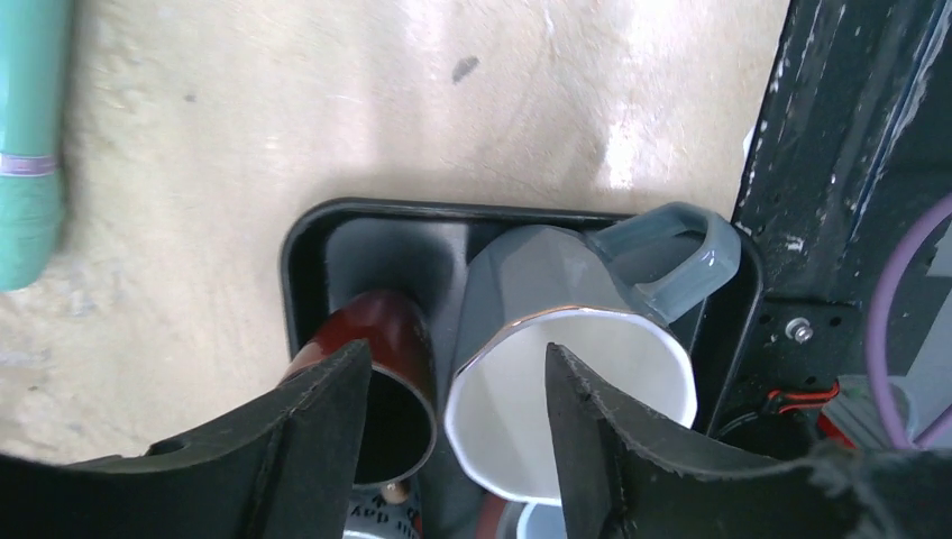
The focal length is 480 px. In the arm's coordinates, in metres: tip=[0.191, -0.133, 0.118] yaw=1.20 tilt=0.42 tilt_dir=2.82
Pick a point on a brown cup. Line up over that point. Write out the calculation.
Brown cup: at (378, 319)
Going straight down, the gripper lands at: (458, 340)
Error right in the image ≈ -0.038 m
Error up in the image ≈ -0.021 m, after correcting for the viewing angle (in raw pixels, the point is above the landing spot)
Image right, in the arm's axes = (cos(yaw), sin(yaw)) = (cos(1.20), sin(1.20)) = (0.362, 0.932)
Image up, in the arm's axes = (-sin(yaw), cos(yaw)) = (-0.932, 0.362)
Move = error right × image right + error up × image up = -0.038 × (0.362, 0.932) + (-0.021) × (-0.932, 0.362) = (0.006, -0.043) m
Target = tip + move = (0.191, -0.133) + (0.006, -0.043) = (0.197, -0.176) m
Distance to move = √(0.006² + (-0.043)²) = 0.043 m
Lined up before moving (within 0.02 m)? 0.043 ≥ 0.02, so no
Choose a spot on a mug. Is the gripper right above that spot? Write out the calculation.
Mug: at (547, 297)
Going straight down, the gripper lands at: (458, 340)
Error right in the image ≈ 0.028 m
Error up in the image ≈ 0.014 m
Image right, in the arm's axes = (cos(yaw), sin(yaw)) = (cos(1.20), sin(1.20)) = (0.362, 0.932)
Image up, in the arm's axes = (-sin(yaw), cos(yaw)) = (-0.932, 0.362)
Move = error right × image right + error up × image up = 0.028 × (0.362, 0.932) + 0.014 × (-0.932, 0.362) = (-0.003, 0.031) m
Target = tip + move = (0.191, -0.133) + (-0.003, 0.031) = (0.188, -0.102) m
Distance to move = √((-0.003)² + 0.031²) = 0.031 m
Lined up (within 0.02 m)? 0.031 ≥ 0.02, so no
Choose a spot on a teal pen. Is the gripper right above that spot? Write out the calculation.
Teal pen: at (40, 101)
Going straight down, the gripper lands at: (458, 340)
Error right in the image ≈ -0.174 m
Error up in the image ≈ 0.065 m
Image right, in the arm's axes = (cos(yaw), sin(yaw)) = (cos(1.20), sin(1.20)) = (0.362, 0.932)
Image up, in the arm's axes = (-sin(yaw), cos(yaw)) = (-0.932, 0.362)
Move = error right × image right + error up × image up = -0.174 × (0.362, 0.932) + 0.065 × (-0.932, 0.362) = (-0.124, -0.139) m
Target = tip + move = (0.191, -0.133) + (-0.124, -0.139) = (0.067, -0.272) m
Distance to move = √((-0.124)² + (-0.139)²) = 0.186 m
Lined up (within 0.02 m)? 0.186 ≥ 0.02, so no
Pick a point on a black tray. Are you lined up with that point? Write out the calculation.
Black tray: at (365, 244)
Going straight down, the gripper lands at: (458, 340)
Error right in the image ≈ -0.054 m
Error up in the image ≈ -0.006 m, after correcting for the viewing angle (in raw pixels, the point is above the landing spot)
Image right, in the arm's axes = (cos(yaw), sin(yaw)) = (cos(1.20), sin(1.20)) = (0.362, 0.932)
Image up, in the arm's axes = (-sin(yaw), cos(yaw)) = (-0.932, 0.362)
Move = error right × image right + error up × image up = -0.054 × (0.362, 0.932) + (-0.006) × (-0.932, 0.362) = (-0.014, -0.053) m
Target = tip + move = (0.191, -0.133) + (-0.014, -0.053) = (0.177, -0.186) m
Distance to move = √((-0.014)² + (-0.053)²) = 0.055 m
Lined up (within 0.02 m)? 0.055 ≥ 0.02, so no
